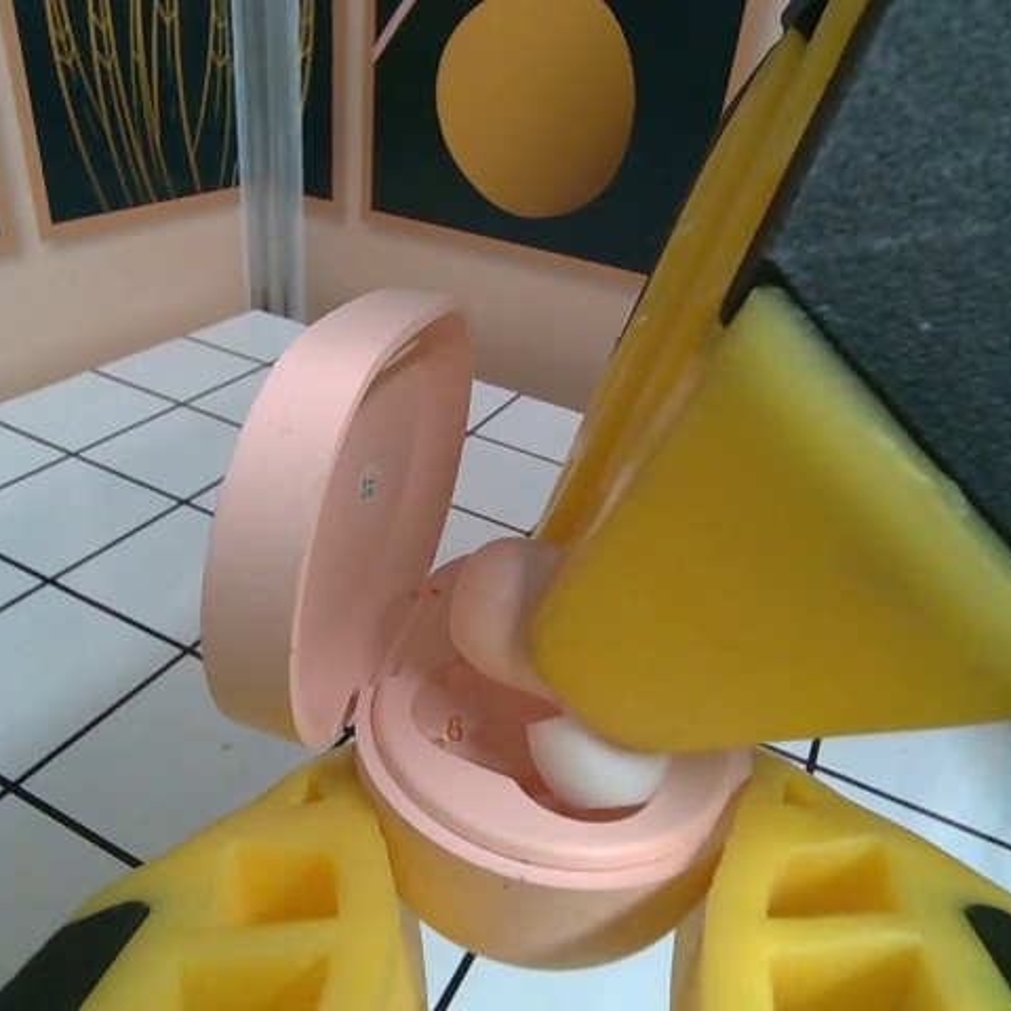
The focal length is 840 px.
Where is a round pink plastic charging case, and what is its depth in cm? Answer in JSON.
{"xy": [325, 605], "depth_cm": 8.7}
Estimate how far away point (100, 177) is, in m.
0.647
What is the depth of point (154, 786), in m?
0.353
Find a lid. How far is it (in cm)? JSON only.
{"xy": [325, 441], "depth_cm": 6.4}
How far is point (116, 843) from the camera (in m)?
0.328
